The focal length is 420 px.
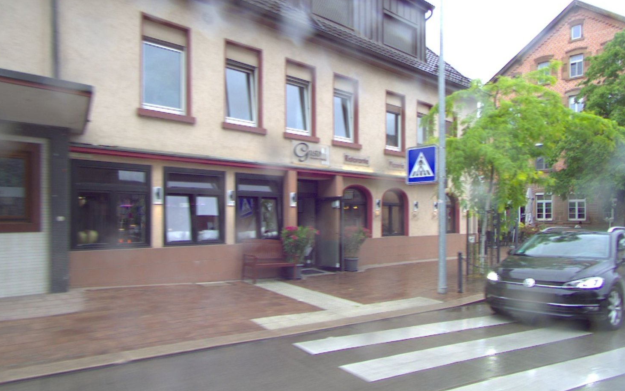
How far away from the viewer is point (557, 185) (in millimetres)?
28150

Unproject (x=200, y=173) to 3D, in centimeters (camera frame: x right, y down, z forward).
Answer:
(-259, -49, 960)

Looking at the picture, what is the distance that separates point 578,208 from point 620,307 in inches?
1442

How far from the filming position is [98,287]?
773 cm

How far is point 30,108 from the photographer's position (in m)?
6.45

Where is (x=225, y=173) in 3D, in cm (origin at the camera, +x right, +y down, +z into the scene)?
(-209, -50, 994)

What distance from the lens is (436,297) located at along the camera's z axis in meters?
8.20

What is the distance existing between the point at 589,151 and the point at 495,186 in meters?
20.0

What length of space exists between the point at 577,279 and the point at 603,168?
23829 millimetres

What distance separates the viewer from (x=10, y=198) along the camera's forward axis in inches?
272

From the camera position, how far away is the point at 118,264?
7.99 metres

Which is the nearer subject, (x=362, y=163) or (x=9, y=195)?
(x=9, y=195)

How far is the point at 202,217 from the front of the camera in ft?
47.1

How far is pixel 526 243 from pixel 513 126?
5.23m

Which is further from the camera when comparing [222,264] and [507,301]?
[222,264]

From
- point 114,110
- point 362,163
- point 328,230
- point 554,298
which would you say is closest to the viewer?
point 554,298

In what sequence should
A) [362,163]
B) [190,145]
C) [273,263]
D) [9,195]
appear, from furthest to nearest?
[362,163], [273,263], [190,145], [9,195]

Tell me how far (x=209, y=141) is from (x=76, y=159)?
2916 mm

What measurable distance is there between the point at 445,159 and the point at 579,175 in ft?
65.7

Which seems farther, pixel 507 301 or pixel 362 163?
pixel 362 163

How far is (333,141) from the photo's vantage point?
12606 mm

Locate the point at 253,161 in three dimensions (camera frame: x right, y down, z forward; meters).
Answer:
(-1.46, -0.79, 10.25)

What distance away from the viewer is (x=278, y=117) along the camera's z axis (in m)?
11.2
